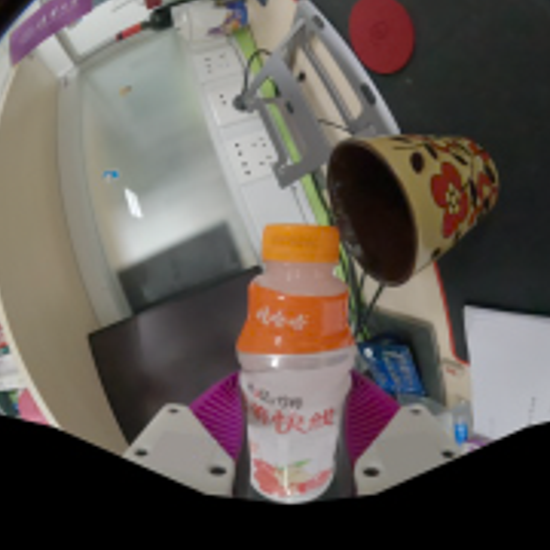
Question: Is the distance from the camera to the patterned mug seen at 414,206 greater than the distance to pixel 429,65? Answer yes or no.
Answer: No.

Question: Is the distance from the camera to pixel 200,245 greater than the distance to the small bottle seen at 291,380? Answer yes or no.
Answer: Yes.

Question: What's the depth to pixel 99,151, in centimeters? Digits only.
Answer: 40.5

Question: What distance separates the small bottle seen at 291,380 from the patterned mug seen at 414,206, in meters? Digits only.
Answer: 0.091

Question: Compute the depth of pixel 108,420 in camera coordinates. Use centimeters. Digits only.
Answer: 30.8

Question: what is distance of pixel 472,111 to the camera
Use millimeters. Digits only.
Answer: 120

